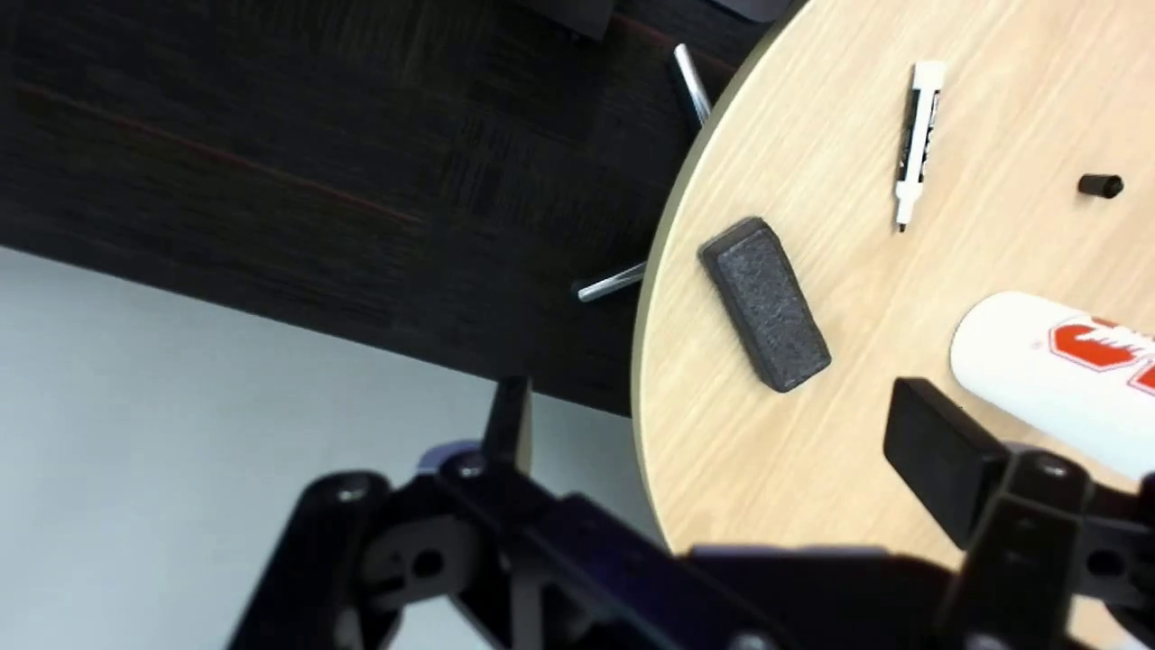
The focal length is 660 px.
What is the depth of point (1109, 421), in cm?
41.7
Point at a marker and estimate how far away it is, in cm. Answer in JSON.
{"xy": [928, 69], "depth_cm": 45.5}
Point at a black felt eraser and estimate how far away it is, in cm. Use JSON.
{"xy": [743, 255], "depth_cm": 45.2}
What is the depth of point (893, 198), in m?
0.491
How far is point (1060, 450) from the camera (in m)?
0.607
